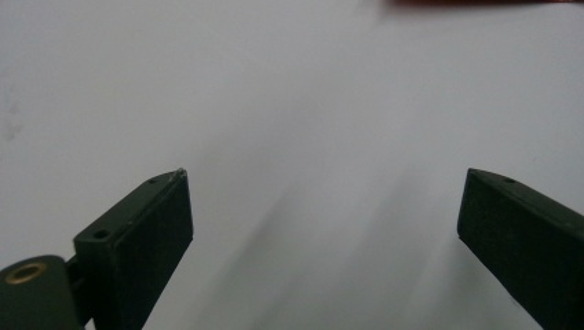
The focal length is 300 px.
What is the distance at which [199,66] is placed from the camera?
18.4 cm

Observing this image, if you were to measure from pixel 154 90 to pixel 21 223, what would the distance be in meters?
0.10

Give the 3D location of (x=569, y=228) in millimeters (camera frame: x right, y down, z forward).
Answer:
(57, 13, 61)

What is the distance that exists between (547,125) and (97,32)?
0.29 meters

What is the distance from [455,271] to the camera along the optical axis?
0.11 metres

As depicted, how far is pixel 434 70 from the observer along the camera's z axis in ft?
0.48

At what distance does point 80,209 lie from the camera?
15.3 centimetres

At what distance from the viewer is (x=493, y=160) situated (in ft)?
0.40

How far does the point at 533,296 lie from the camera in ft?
0.22

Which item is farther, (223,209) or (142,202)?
(223,209)

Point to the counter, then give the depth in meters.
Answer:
(276,103), 0.159 meters

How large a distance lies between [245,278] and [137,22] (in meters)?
0.20

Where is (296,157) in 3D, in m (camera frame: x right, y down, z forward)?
(0.002, -0.004, 0.142)

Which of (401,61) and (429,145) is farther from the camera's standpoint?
(401,61)

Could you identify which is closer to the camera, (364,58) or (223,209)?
(223,209)

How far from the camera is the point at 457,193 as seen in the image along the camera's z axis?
11.9 centimetres

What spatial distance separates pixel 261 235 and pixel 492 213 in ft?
0.28

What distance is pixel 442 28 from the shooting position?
15.8 cm
